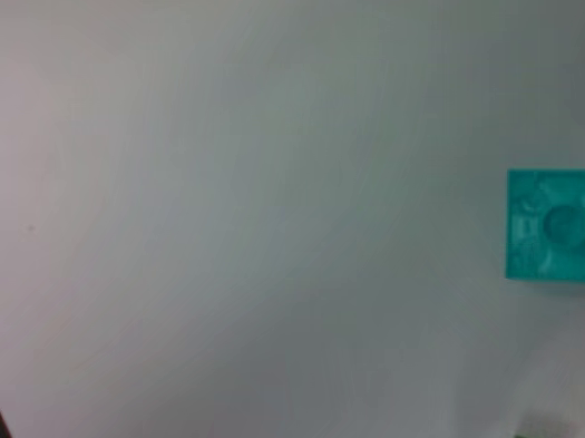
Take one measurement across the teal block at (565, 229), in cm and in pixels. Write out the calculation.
True size ≈ 3.1 cm
Edges: (565, 171), (565, 280)
Size in the image = 280 - 171 = 109 px
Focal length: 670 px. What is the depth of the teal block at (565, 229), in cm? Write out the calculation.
Distance = focal length × true size / size in the image = 670 × 3.1 / 109 = 19.1 cm
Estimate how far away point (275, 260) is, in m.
0.222
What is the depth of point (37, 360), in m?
0.240
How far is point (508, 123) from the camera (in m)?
0.208
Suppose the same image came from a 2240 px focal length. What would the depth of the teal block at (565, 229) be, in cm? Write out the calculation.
Distance = focal length × true size / size in the image = 2240 × 3.1 / 109 = 63.7 cm
